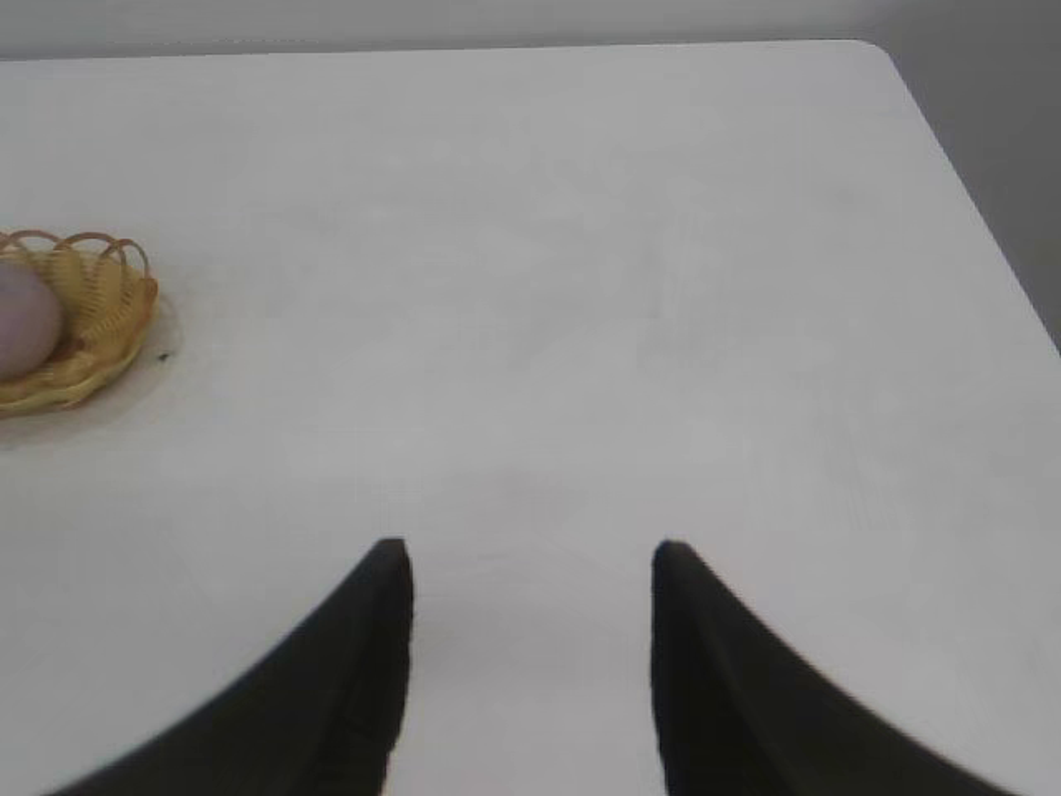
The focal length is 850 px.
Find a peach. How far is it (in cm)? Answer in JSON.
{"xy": [25, 320], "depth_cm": 42.4}
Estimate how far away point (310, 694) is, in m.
0.081
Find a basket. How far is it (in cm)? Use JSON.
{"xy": [105, 324], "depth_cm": 45.1}
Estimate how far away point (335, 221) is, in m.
0.528
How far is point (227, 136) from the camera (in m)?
0.588
